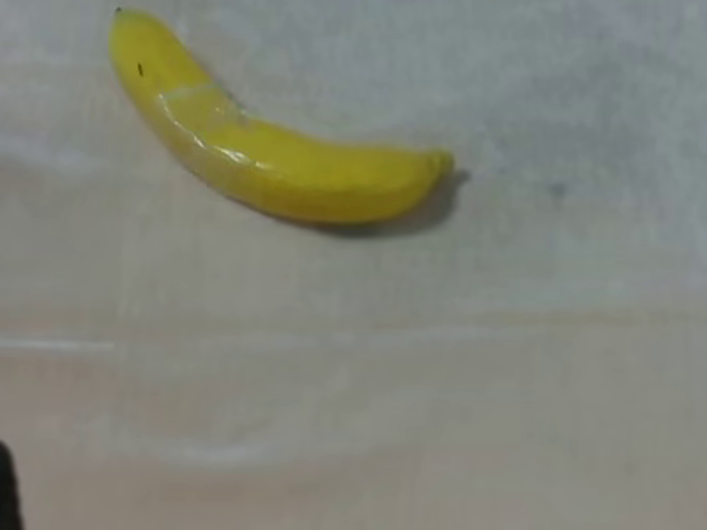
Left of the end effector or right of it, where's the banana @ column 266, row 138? left
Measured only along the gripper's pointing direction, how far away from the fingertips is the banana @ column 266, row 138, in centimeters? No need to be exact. 33
